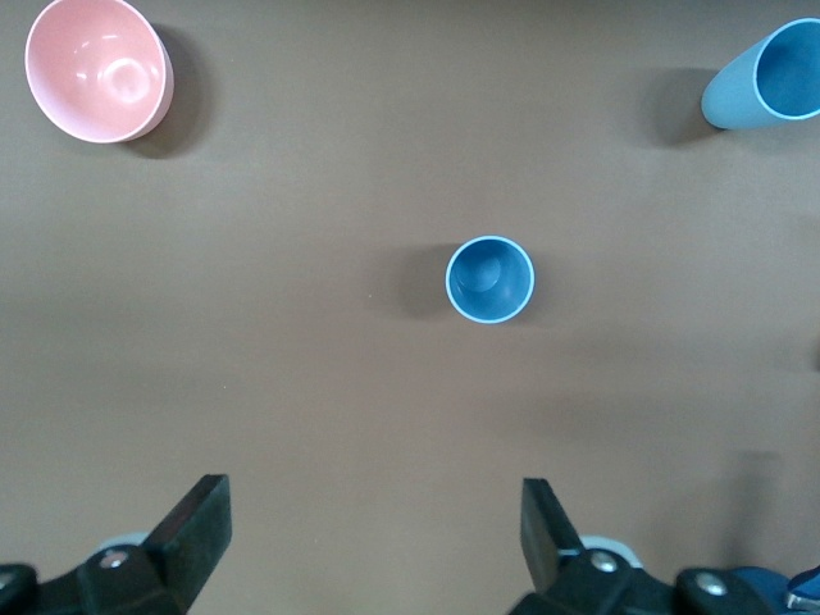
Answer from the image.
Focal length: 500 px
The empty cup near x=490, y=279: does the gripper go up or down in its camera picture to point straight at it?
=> Up.
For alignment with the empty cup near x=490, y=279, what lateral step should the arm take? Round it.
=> 10 centimeters to the right.
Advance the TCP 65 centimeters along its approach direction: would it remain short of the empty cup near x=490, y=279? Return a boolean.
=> False
